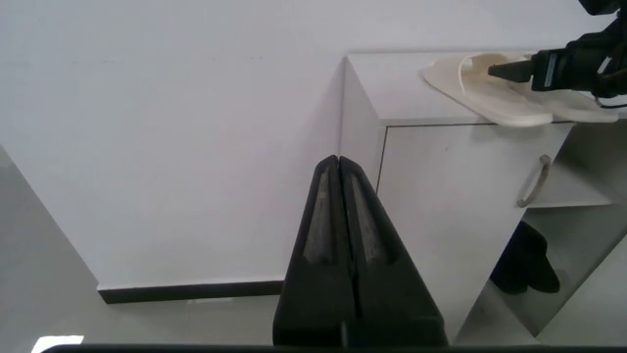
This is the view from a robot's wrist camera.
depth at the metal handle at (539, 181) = 46 cm
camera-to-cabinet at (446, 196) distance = 48 cm
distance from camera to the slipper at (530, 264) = 71 cm
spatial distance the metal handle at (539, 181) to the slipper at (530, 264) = 35 cm
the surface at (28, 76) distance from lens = 57 cm
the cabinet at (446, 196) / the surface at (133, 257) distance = 84 cm
